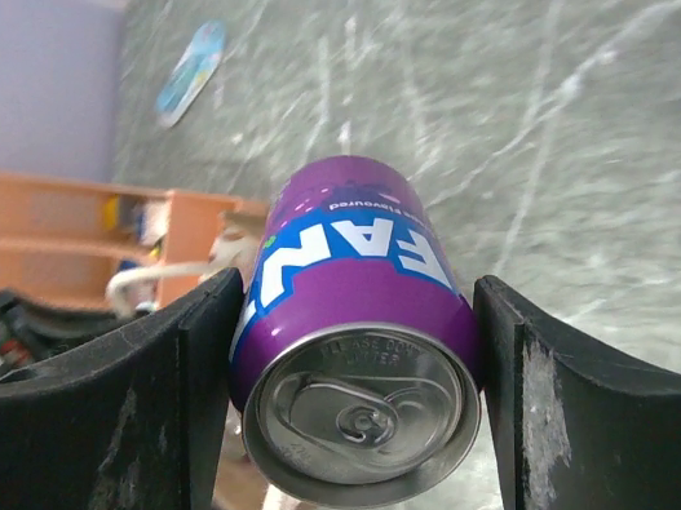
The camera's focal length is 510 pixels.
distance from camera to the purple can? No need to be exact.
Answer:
0.11 m
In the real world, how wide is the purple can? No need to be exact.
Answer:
0.06 m
